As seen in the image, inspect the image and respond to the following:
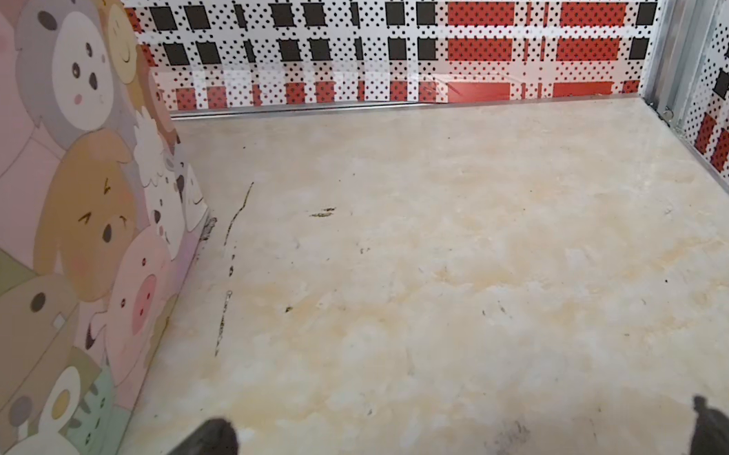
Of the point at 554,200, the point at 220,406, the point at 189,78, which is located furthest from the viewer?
the point at 189,78

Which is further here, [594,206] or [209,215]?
[209,215]

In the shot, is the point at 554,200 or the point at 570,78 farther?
the point at 570,78

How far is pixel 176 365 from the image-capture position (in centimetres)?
26.4

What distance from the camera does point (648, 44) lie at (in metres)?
0.419

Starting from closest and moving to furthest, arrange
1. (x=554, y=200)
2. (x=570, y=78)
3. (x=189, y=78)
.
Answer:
(x=554, y=200), (x=570, y=78), (x=189, y=78)

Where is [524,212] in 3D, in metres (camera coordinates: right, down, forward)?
(0.114, -0.010, 0.311)

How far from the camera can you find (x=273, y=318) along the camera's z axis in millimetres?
276

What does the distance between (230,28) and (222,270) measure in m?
0.266

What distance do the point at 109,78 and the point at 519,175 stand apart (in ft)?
0.845

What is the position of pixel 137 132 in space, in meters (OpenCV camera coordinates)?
(-0.105, -0.044, 0.249)

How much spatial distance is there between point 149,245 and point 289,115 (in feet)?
0.791

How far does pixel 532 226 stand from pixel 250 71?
33.7 cm

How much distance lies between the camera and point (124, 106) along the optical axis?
0.784 feet

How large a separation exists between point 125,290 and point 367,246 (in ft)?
0.429

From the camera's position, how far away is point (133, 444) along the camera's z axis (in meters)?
0.237

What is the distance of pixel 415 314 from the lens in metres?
0.262

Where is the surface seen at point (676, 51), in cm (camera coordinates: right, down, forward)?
(31.1, -16.4, 40.0)

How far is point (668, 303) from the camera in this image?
240mm

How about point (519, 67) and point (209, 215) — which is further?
point (519, 67)

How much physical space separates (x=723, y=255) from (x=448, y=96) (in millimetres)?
306

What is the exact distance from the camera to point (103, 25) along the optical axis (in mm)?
225

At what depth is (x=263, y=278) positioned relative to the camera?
11.80 inches
